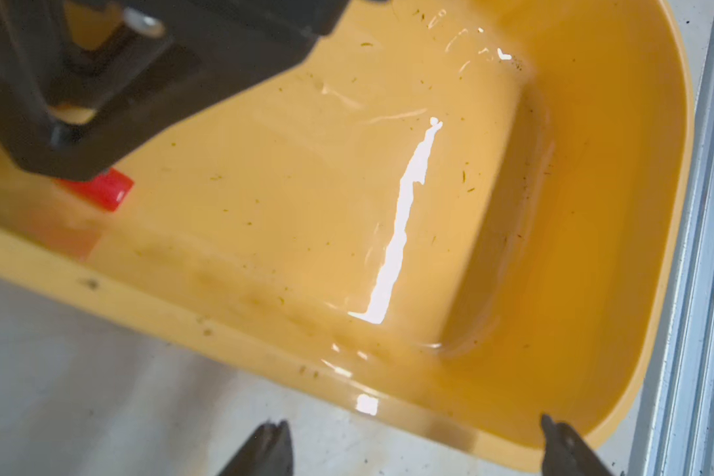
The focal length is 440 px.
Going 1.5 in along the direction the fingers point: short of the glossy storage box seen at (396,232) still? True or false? true
